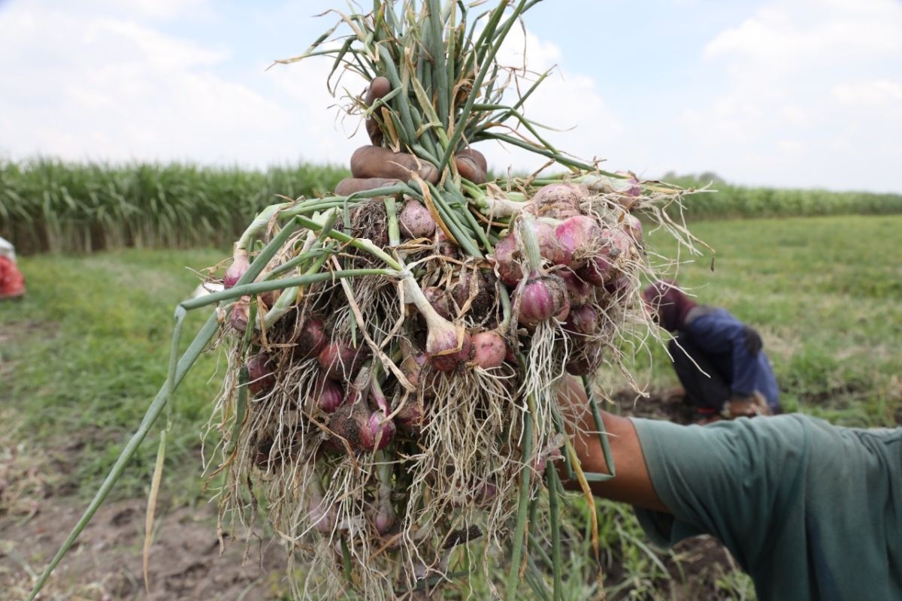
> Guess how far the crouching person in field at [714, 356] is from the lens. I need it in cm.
403 cm
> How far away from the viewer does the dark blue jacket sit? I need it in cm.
385 cm
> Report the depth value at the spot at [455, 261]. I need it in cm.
110 cm
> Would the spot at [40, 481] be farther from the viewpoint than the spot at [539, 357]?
yep
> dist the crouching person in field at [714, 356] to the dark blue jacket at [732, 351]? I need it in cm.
19 cm
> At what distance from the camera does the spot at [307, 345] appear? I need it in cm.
111 cm
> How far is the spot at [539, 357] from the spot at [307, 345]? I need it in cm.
33 cm
